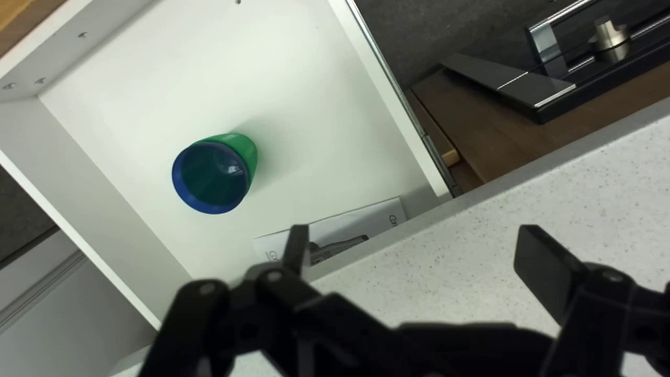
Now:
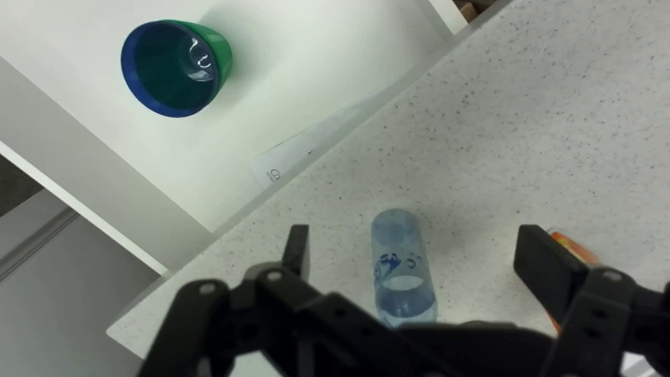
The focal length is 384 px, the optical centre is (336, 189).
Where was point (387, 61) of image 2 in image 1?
[383, 185]
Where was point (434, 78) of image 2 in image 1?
[416, 242]
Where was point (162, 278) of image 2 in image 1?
hidden
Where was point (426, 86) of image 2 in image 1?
[410, 246]
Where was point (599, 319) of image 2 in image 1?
on the gripper
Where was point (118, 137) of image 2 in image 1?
[142, 199]
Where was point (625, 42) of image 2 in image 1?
hidden
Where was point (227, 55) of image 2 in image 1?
[255, 161]
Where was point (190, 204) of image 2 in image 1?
[191, 265]
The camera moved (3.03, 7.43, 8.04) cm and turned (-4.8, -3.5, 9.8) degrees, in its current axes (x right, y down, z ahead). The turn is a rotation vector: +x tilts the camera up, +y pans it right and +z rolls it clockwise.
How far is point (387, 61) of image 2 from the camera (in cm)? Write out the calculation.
In image 1: (383, 185)
Lens distortion: small
Corrected for the turn = (383, 185) rotated by (4.8, 3.5, -9.8) degrees = (403, 143)
Shift in y = 143 - 61 = 82 px
Pixels from centre = 143 - 189 = -46 px
Depth = (focal length · move down - pixels from centre · move ahead) / shift = (384 · 7.43 - (-46) · 8.04) / 82 = (2853.12 - (-369.84)) / 82 = 3222.96 / 82 = 39.3 cm
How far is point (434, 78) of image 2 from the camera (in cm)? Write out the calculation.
In image 1: (416, 242)
Lens distortion: small
Corrected for the turn = (416, 242) rotated by (4.8, 3.5, -9.8) degrees = (445, 194)
Shift in y = 194 - 78 = 116 px
Pixels from centre = 194 - 189 = 5 px
Depth = (focal length · move down - pixels from centre · move ahead) / shift = (384 · 7.43 - 5 · 8.04) / 116 = (2853.12 - 40.2) / 116 = 2812.92 / 116 = 24.2 cm
